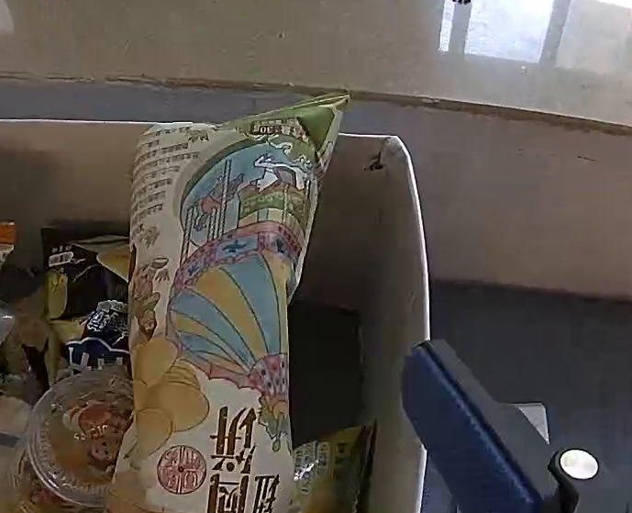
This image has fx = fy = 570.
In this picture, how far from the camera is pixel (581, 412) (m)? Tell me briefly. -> 0.26 meters or so.
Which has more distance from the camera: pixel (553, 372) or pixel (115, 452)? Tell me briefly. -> It's pixel (553, 372).
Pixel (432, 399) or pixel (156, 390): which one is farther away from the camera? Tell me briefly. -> Farther: pixel (156, 390)
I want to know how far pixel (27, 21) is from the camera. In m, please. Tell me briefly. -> About 0.24 meters.
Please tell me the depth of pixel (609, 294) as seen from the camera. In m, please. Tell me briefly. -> I'd say 0.29 meters.
